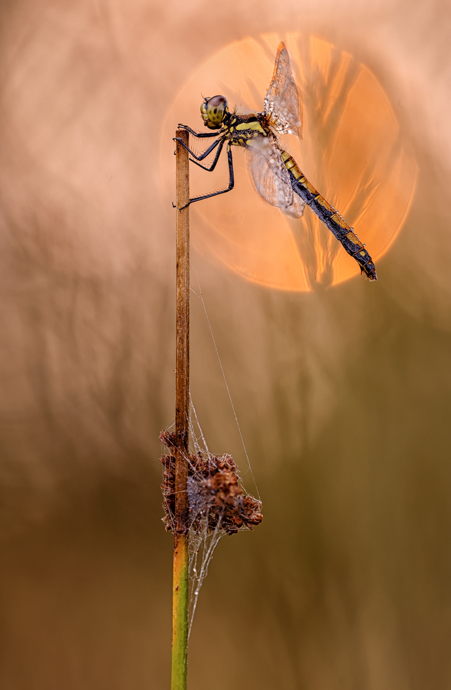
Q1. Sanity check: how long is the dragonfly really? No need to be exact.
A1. Roughly 3 cm at its longest.

